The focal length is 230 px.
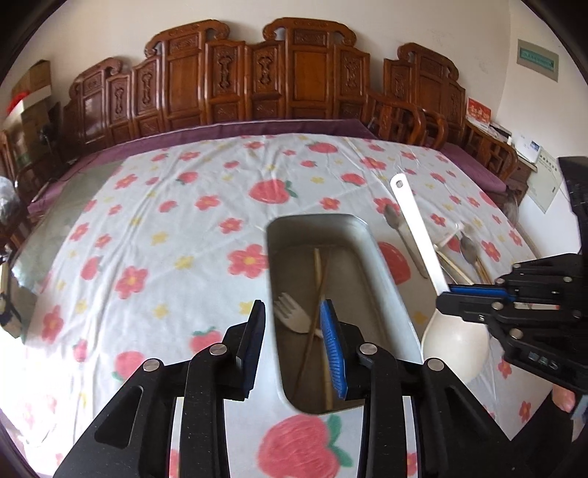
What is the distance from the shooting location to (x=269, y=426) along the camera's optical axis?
156mm

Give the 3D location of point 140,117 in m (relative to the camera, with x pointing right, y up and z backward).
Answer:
(-0.899, 0.780, -0.932)

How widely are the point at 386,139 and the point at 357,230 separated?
879 millimetres

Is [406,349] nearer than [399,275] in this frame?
Yes

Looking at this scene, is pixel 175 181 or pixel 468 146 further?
pixel 468 146

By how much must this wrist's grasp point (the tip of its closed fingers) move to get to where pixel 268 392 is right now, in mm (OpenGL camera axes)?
(-23, -96, -48)

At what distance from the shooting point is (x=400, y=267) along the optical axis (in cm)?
28.5

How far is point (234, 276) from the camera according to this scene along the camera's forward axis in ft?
0.872

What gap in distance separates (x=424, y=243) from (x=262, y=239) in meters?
0.216

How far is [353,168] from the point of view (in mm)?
469

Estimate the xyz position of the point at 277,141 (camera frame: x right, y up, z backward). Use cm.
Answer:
(-4.3, 29.1, -55.5)

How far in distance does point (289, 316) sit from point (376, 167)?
0.420m

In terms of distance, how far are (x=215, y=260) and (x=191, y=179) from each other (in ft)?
0.780

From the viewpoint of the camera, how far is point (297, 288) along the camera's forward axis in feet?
0.844

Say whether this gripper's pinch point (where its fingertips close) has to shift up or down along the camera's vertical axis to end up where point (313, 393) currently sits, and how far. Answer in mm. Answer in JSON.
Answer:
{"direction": "down", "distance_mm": 96}

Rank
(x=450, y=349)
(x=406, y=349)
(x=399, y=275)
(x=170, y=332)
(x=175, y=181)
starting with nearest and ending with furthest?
(x=450, y=349), (x=406, y=349), (x=170, y=332), (x=399, y=275), (x=175, y=181)

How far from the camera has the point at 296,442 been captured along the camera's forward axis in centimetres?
14.6

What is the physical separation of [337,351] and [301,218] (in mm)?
200

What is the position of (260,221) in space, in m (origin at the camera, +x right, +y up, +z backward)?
(-0.049, 0.043, -0.334)

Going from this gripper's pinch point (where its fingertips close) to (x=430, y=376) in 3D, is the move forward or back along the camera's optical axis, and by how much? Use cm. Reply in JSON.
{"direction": "back", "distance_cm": 7.3}

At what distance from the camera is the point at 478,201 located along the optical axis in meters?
0.441

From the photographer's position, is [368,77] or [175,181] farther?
[368,77]

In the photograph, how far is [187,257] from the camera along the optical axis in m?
0.281

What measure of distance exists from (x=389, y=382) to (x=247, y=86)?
1.310 metres

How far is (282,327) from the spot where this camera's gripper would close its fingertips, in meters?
0.103

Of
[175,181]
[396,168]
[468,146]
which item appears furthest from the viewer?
[468,146]

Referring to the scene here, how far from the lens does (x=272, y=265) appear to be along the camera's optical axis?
0.901 feet
